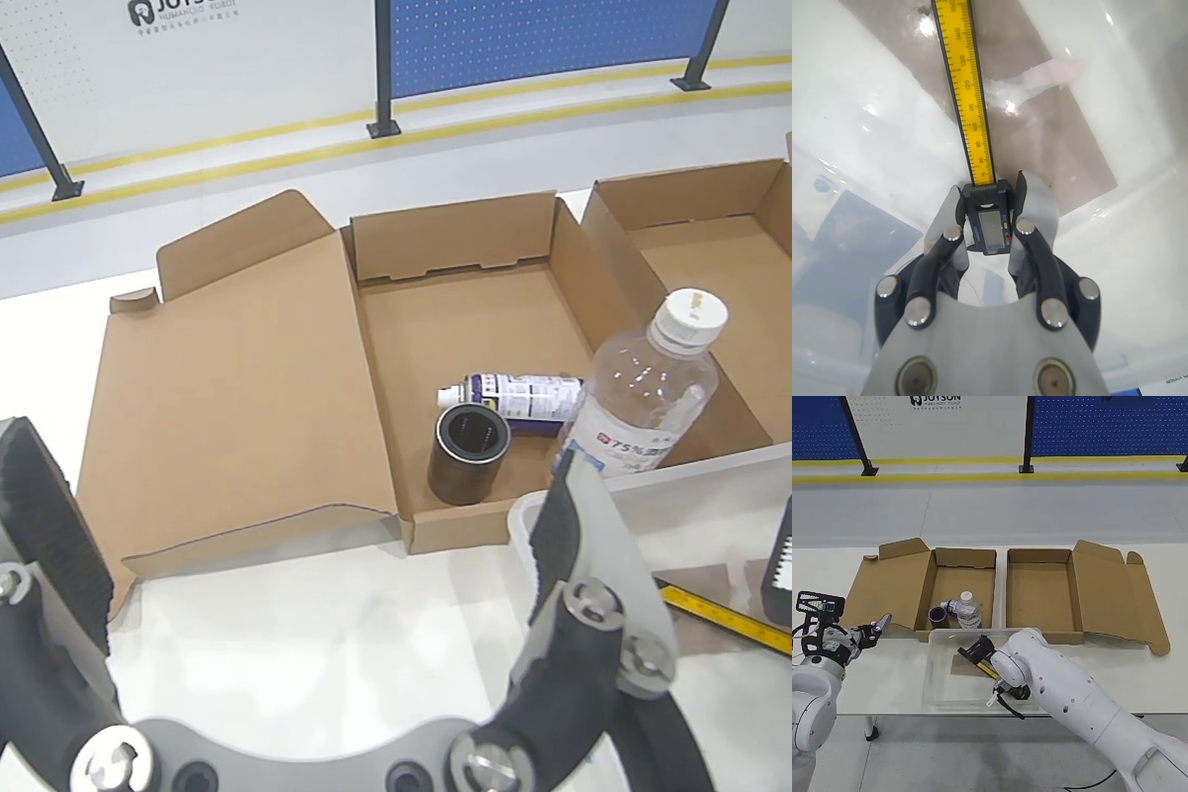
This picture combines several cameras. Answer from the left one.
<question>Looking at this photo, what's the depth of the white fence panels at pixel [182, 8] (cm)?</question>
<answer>183.0 centimetres</answer>
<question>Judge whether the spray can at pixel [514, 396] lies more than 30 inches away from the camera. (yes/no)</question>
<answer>no</answer>
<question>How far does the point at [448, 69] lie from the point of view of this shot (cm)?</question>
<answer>230.1 centimetres</answer>
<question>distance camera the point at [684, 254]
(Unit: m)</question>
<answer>0.590 metres</answer>
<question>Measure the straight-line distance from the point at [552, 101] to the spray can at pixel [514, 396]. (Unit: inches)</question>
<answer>97.4 inches</answer>
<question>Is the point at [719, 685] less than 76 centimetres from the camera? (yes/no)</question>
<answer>yes</answer>
